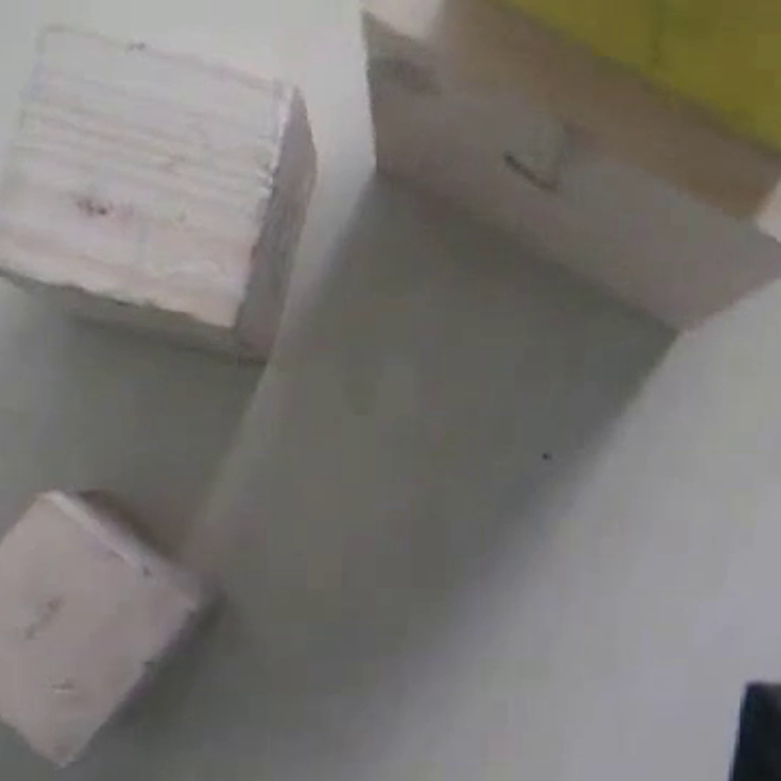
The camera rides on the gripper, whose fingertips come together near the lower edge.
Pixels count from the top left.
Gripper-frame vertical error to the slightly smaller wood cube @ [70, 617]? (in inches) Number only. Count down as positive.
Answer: 1.1
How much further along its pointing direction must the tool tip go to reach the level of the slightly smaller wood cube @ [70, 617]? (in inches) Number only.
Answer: 3.3
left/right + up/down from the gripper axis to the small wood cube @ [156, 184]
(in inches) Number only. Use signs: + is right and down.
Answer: [-1.4, -2.0]
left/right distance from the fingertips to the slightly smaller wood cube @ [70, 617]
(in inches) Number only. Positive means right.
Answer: -2.1
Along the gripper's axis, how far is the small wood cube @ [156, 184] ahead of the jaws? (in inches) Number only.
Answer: 4.1
